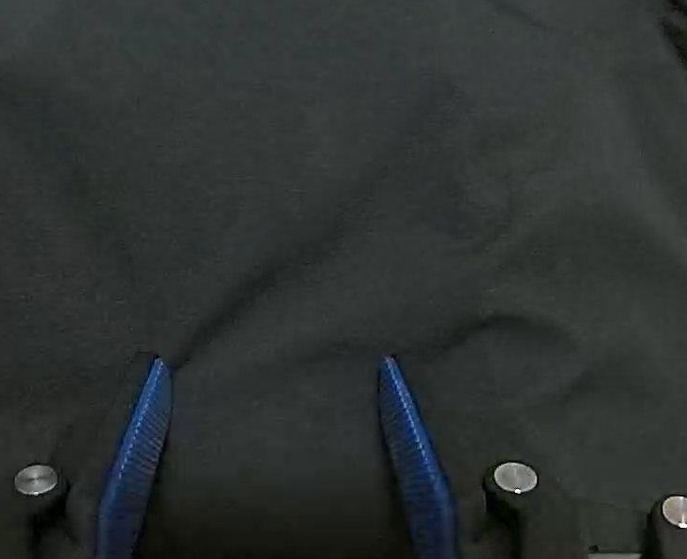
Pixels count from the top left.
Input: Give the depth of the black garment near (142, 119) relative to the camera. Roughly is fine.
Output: 144 mm
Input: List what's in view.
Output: A dark, creased piece of fabric and the gripper's two fingers, with round metal fasteners on dark parts along the bottom.
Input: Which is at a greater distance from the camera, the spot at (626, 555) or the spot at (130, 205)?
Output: the spot at (130, 205)
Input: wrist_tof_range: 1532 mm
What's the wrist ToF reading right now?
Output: The wrist ToF sensor reads 1532 mm.
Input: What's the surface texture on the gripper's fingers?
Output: They have fine ridges running across them.
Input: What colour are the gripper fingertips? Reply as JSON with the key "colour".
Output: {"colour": "blue"}
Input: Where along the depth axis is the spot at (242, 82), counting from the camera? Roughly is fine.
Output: 155 mm
